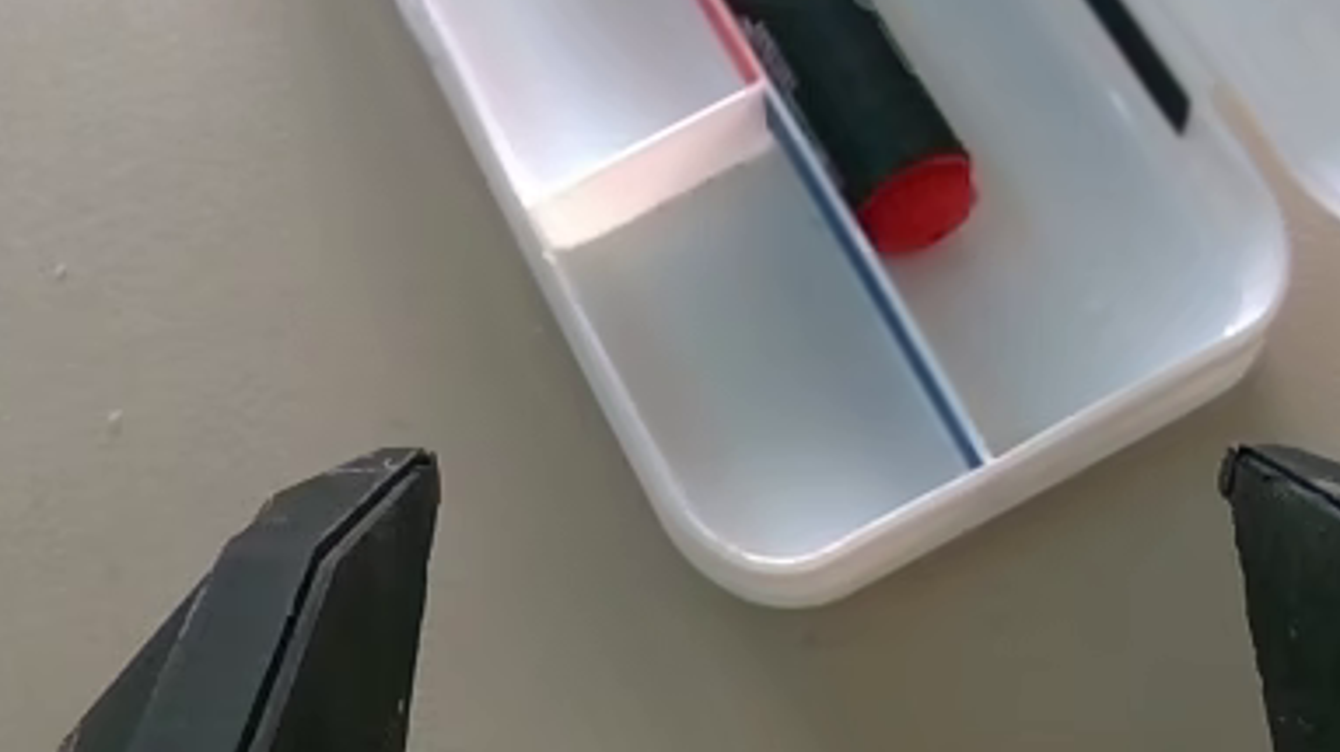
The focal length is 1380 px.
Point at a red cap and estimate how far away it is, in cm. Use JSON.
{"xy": [921, 208], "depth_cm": 18.1}
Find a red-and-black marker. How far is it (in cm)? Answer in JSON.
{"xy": [827, 50], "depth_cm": 18.1}
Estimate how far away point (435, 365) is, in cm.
19.2
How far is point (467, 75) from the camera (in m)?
0.19
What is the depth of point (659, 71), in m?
0.20
